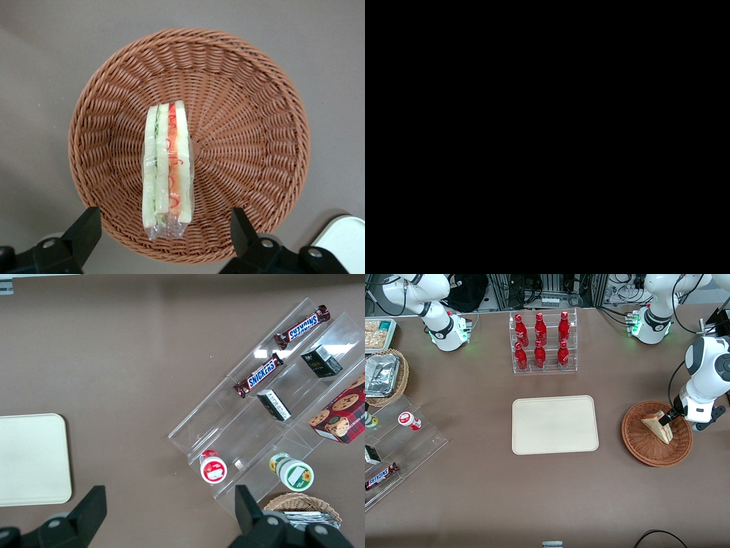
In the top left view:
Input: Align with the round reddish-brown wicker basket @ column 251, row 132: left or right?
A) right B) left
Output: A) right
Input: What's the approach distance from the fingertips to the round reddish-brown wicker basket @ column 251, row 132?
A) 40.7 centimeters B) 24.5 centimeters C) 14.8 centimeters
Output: C) 14.8 centimeters
